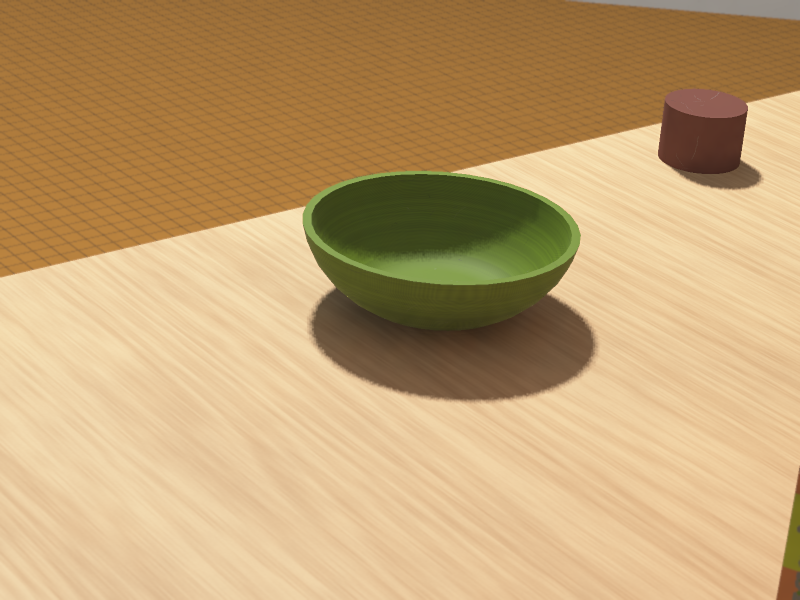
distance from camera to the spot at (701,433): 625 millimeters
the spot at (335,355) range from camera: 656 millimeters
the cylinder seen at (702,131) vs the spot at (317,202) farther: the cylinder seen at (702,131)
